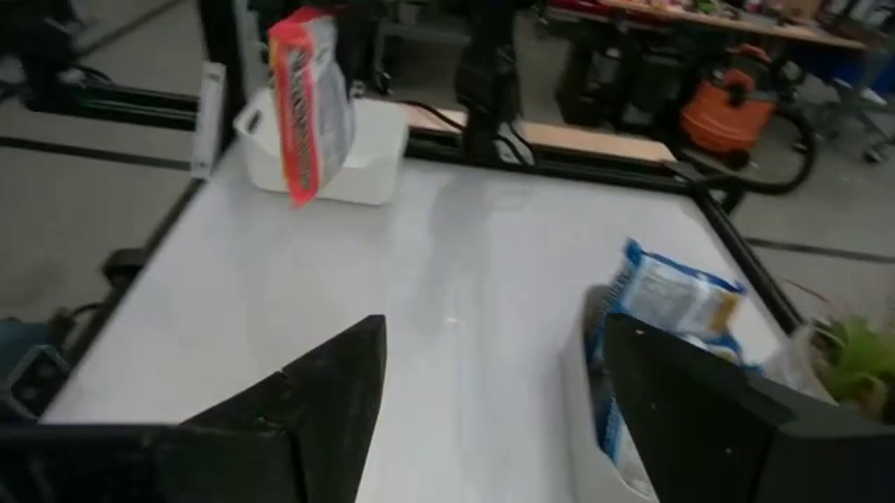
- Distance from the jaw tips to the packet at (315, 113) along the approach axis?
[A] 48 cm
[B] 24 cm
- B
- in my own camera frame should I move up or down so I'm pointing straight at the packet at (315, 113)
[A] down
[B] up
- B
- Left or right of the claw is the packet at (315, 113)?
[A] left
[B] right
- A
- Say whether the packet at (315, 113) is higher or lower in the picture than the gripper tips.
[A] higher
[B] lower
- A
